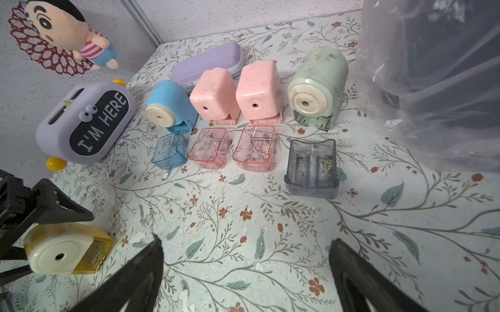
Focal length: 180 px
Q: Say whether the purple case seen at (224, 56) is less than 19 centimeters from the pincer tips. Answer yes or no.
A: No
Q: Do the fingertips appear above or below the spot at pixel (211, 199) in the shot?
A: Below
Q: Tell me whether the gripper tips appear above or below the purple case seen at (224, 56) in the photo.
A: Below
